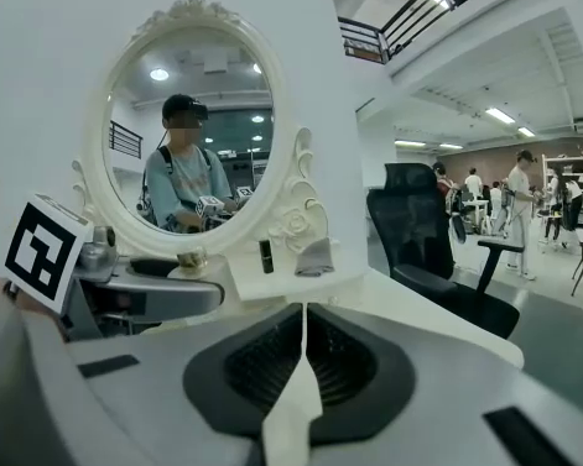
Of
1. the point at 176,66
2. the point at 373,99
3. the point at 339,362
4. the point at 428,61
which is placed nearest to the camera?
the point at 339,362

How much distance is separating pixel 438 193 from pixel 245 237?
1.056 meters

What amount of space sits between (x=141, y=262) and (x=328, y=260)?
13.23 inches

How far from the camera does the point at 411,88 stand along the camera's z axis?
5.867 feet

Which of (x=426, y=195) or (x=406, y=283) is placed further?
(x=426, y=195)

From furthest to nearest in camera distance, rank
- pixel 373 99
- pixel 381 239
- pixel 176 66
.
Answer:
1. pixel 373 99
2. pixel 381 239
3. pixel 176 66

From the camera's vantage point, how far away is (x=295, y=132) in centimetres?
39.3

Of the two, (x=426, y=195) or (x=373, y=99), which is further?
(x=373, y=99)

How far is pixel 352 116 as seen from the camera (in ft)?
1.522

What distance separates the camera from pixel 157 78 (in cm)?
34.6

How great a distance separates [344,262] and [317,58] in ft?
1.847

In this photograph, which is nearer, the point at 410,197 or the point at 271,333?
the point at 271,333

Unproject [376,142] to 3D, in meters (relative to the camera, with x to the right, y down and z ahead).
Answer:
(1.659, -1.733, 3.149)

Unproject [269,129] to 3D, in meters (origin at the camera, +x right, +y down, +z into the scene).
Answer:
(-0.059, -0.259, 0.425)

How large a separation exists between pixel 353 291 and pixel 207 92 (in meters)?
0.608

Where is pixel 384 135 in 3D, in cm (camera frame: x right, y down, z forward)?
(186.3, -193.6, 317.3)

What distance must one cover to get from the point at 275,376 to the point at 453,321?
383mm

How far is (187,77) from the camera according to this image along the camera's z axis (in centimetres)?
36.9

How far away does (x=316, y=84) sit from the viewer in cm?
40.5

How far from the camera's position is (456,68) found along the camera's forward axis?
1.202m

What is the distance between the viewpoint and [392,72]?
1811 millimetres

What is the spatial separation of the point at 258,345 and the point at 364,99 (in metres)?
3.359

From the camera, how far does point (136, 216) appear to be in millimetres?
388
